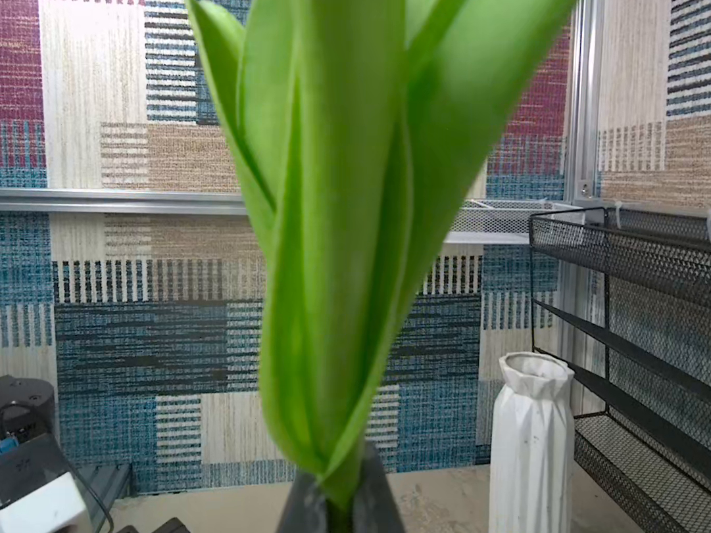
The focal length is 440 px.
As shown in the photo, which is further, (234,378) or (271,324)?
(234,378)

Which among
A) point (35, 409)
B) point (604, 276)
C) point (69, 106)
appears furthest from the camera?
point (604, 276)

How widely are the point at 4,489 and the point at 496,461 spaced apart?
1.452 ft

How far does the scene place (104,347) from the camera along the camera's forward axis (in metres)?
0.68

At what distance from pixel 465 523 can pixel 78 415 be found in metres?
0.58

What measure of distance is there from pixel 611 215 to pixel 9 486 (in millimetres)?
724

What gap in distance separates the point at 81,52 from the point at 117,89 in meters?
0.07

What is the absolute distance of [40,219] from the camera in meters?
0.63

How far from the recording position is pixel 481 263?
2.488 feet

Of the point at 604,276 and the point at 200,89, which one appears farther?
the point at 604,276

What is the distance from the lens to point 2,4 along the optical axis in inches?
22.10

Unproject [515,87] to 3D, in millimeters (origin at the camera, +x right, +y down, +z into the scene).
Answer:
(22, -23, 61)

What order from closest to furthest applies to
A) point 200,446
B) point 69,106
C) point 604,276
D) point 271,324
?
point 271,324, point 69,106, point 604,276, point 200,446

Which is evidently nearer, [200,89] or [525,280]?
[200,89]

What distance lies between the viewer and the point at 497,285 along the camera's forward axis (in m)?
0.77

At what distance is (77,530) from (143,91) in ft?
1.85

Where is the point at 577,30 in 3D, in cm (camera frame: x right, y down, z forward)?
(35.9, -36.0, 70.1)

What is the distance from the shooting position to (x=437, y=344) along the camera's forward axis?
772 millimetres

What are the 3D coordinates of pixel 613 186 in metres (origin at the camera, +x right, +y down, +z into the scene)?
(0.397, -0.118, 0.692)

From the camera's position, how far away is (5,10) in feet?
1.85

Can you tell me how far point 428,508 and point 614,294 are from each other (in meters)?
0.41

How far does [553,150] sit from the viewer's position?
74.7cm

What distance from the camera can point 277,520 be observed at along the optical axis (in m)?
0.62
